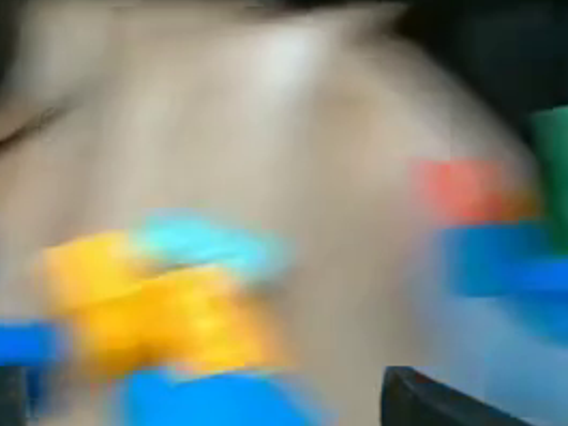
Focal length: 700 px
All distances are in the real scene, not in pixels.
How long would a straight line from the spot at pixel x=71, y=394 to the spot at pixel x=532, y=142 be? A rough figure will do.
188 mm.

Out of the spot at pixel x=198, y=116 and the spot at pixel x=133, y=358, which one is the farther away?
The spot at pixel x=198, y=116.

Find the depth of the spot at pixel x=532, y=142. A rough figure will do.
252 mm.

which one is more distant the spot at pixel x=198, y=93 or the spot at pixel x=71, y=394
The spot at pixel x=198, y=93.

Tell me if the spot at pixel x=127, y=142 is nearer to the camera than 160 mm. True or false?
False.

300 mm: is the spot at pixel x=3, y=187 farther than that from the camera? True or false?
True.

